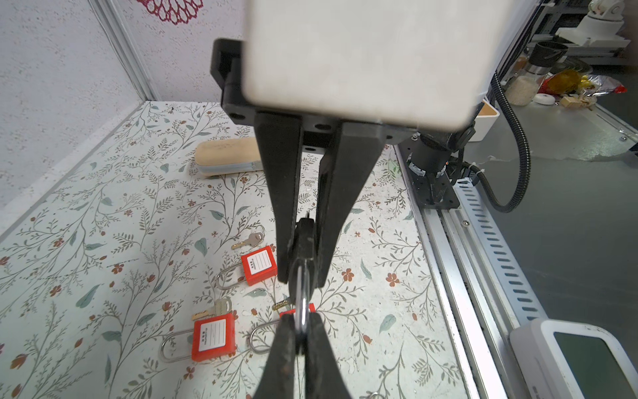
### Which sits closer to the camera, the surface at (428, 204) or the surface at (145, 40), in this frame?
surface at (428, 204)

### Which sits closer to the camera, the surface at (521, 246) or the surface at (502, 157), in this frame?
surface at (521, 246)

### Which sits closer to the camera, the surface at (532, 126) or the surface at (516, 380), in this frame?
surface at (516, 380)

